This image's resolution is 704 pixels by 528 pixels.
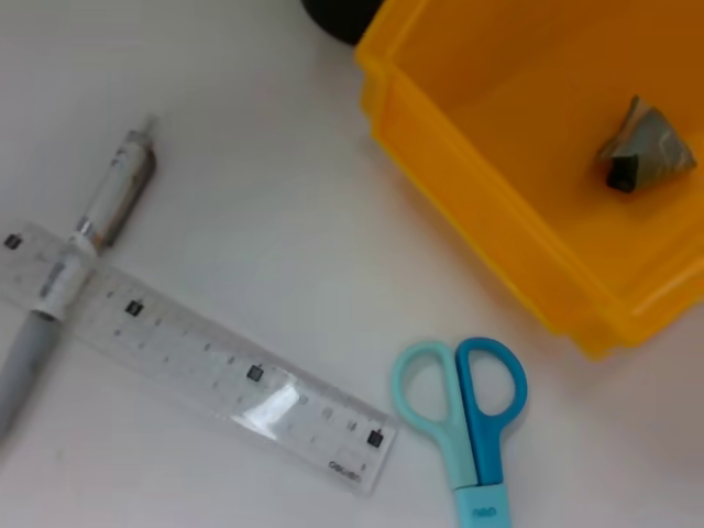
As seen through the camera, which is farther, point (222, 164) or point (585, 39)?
point (585, 39)

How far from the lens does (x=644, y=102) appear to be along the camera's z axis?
299mm

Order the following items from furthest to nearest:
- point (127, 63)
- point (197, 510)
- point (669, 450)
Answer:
1. point (127, 63)
2. point (669, 450)
3. point (197, 510)

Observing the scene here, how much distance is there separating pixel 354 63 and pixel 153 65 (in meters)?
0.091

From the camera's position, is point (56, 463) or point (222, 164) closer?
point (56, 463)

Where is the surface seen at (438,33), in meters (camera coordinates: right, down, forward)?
(0.029, -0.084, 0.243)

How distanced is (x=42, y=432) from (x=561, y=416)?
0.185m

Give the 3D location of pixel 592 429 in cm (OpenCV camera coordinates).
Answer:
(8.8, 6.2, 25.3)

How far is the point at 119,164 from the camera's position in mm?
265

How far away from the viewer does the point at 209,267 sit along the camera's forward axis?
26.0 cm

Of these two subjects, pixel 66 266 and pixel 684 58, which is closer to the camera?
pixel 66 266

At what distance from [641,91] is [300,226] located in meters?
0.181

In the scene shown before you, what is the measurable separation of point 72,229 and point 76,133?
46 millimetres

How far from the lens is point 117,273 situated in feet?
0.819

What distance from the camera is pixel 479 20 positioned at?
25.6cm

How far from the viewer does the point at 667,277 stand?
0.220 metres

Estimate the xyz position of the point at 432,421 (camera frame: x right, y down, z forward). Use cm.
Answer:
(2.7, 5.7, 24.3)

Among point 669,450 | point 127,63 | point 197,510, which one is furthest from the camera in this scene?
point 127,63

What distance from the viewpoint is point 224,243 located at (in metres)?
0.266

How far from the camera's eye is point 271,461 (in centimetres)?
23.2

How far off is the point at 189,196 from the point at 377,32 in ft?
0.330

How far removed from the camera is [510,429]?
0.249 m

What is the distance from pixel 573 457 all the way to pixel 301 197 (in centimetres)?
14.7
